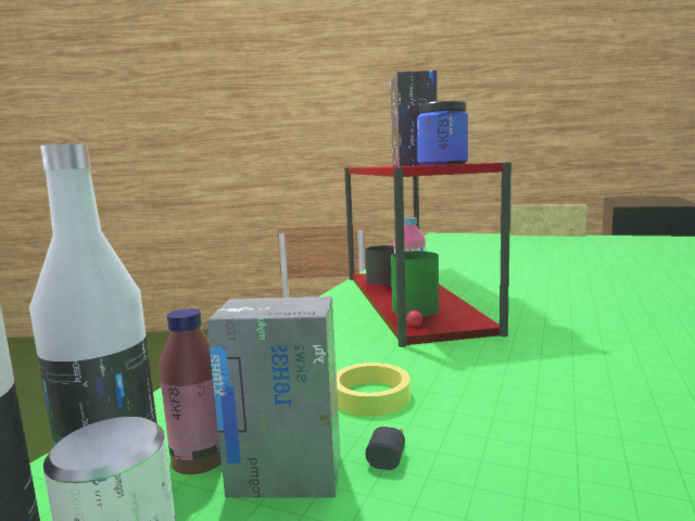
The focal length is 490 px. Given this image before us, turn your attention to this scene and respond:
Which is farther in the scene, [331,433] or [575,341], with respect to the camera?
[575,341]

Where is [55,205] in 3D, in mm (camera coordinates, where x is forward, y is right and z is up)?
(352, -208, 39)

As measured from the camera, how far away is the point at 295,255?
2397mm

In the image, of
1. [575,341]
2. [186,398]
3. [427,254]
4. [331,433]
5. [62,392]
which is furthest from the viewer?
[427,254]

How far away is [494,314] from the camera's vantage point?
0.90 meters

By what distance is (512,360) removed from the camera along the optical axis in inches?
27.05

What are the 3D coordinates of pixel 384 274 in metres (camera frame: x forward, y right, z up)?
(1.085, 0.082, -0.030)

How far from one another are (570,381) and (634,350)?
161mm

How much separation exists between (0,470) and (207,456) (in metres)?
0.20

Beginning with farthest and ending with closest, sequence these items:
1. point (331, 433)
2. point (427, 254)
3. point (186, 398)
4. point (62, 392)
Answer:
point (427, 254) → point (186, 398) → point (331, 433) → point (62, 392)

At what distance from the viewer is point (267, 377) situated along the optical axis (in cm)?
40.2

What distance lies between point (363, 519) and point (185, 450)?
178 millimetres

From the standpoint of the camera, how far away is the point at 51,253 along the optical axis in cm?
35.5

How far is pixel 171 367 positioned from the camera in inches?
17.47

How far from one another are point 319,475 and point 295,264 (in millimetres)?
2009

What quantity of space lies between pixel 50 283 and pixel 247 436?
193 millimetres

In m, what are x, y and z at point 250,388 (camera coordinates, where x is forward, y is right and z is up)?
(0.404, -0.080, -0.105)

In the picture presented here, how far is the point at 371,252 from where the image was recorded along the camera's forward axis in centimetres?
108.4

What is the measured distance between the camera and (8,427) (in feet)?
0.95

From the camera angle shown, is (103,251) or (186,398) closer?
(103,251)

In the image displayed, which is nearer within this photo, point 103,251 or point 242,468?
point 103,251

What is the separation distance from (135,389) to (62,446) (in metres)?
0.09

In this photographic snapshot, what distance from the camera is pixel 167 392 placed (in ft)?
1.48
